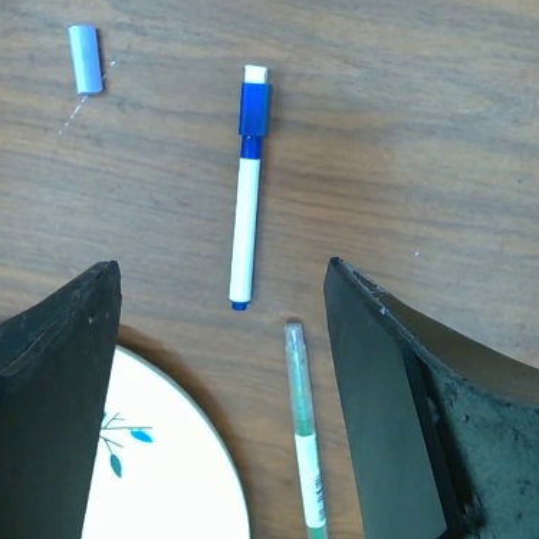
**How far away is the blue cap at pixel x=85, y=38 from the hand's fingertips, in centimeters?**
15.5 cm.

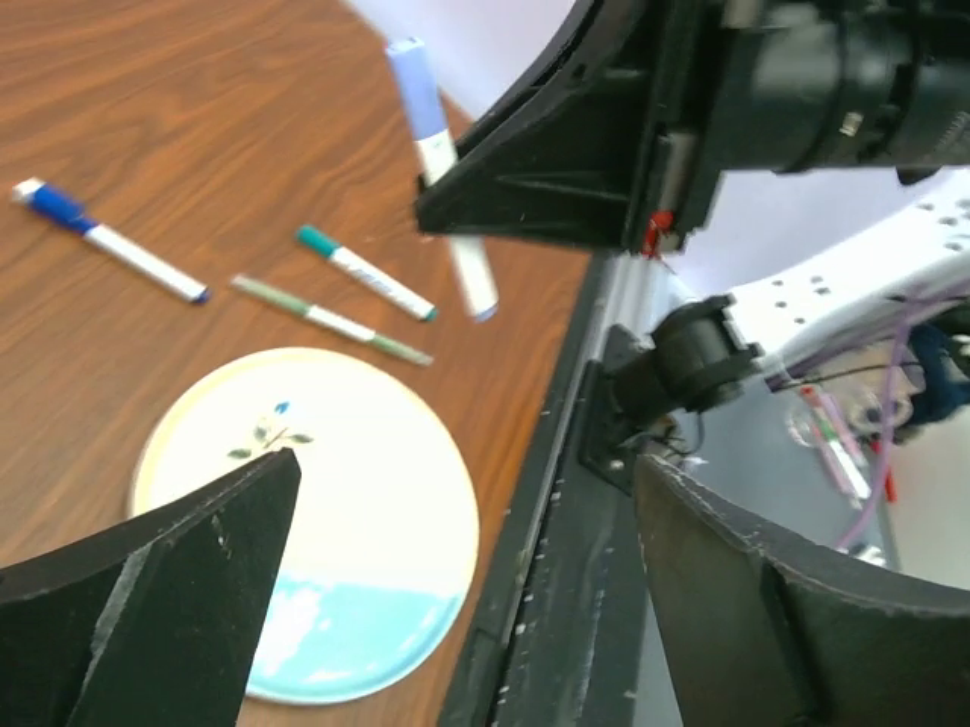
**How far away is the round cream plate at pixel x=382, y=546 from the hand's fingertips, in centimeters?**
24.1 cm.

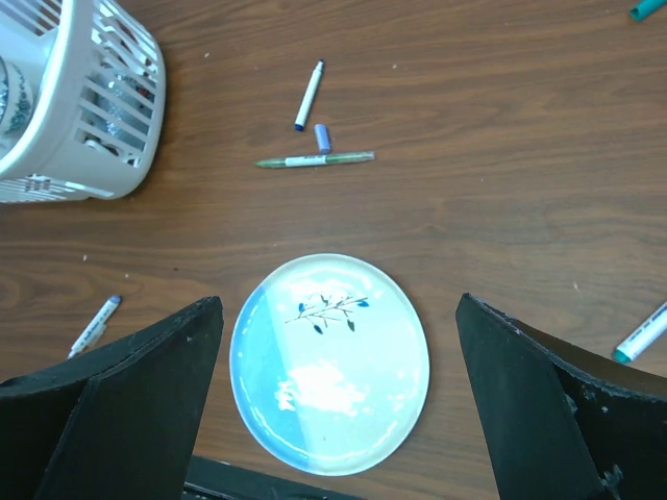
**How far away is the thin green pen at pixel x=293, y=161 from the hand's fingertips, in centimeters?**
33.3 cm.

